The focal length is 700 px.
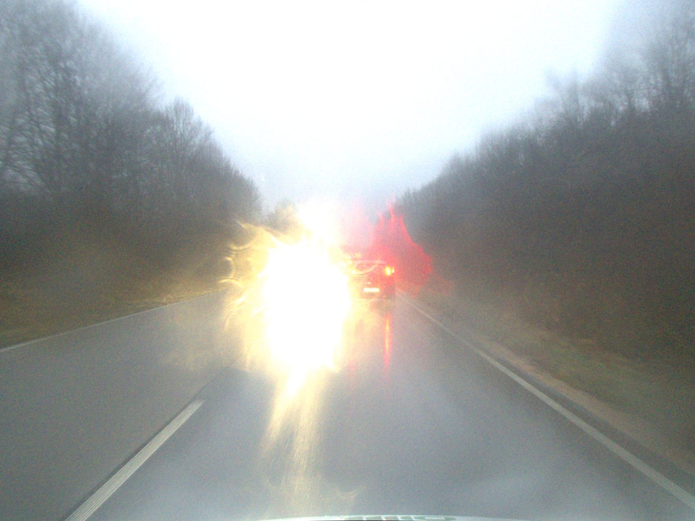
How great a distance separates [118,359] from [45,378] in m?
1.88

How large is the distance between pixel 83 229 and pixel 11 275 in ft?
19.9

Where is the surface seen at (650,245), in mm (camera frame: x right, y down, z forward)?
(6909, -322, 15836)

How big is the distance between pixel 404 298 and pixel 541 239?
1300 centimetres

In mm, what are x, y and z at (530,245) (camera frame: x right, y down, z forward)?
(8726, -655, 33207)

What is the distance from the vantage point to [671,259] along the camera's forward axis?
16.7m

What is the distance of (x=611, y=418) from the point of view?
7.14m

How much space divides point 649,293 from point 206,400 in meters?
14.9

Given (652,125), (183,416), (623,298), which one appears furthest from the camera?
(652,125)

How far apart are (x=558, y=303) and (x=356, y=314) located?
25.1 ft

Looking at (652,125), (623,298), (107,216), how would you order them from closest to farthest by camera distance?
(623,298)
(652,125)
(107,216)

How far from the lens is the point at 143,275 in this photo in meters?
34.2

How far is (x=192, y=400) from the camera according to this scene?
7.52 m

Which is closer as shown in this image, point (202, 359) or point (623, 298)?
point (202, 359)

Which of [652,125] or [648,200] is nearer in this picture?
[648,200]

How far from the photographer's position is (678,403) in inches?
296

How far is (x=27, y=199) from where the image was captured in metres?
24.5

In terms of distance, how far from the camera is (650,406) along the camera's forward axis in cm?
753

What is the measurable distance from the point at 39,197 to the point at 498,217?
68.8 feet

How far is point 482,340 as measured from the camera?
1391 cm

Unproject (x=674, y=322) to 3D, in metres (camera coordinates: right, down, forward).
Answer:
(7.46, 1.34, 15.82)

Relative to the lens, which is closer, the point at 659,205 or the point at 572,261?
the point at 659,205

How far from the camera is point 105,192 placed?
37.1 metres
